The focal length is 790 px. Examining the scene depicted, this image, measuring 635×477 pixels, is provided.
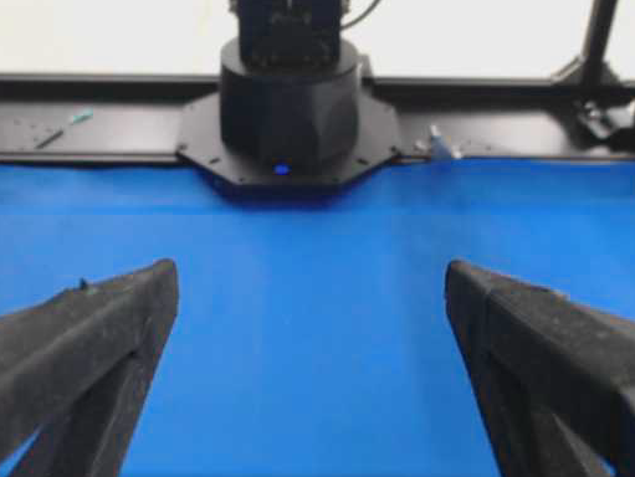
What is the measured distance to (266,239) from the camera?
24.53 inches

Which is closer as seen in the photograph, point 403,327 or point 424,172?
point 403,327

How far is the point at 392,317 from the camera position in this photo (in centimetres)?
55.2

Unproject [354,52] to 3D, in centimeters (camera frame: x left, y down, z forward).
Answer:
(-3.2, -16.0, 68.4)

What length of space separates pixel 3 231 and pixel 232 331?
22.2 cm

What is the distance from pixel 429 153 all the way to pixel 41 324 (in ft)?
2.035

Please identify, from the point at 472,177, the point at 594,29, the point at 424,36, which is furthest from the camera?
the point at 424,36

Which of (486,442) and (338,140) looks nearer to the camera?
(486,442)

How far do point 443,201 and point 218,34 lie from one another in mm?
2190

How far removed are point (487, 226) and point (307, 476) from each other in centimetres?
28.9

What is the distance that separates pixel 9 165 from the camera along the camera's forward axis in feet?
2.249

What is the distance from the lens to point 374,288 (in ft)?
1.895

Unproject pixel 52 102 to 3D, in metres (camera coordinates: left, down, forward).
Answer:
(0.274, -0.141, 0.814)

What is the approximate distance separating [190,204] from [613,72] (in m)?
0.481

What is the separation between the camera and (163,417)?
1.542 ft

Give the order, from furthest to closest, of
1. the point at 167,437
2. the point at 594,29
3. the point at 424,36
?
the point at 424,36, the point at 594,29, the point at 167,437

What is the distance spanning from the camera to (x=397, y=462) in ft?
1.475

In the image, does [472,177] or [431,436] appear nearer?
[431,436]

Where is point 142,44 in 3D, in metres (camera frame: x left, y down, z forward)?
(0.581, -0.646, 2.619)

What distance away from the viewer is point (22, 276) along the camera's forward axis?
0.577 meters

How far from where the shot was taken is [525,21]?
2.456m

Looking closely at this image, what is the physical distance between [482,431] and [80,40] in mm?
2458

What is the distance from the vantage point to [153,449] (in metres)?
0.451
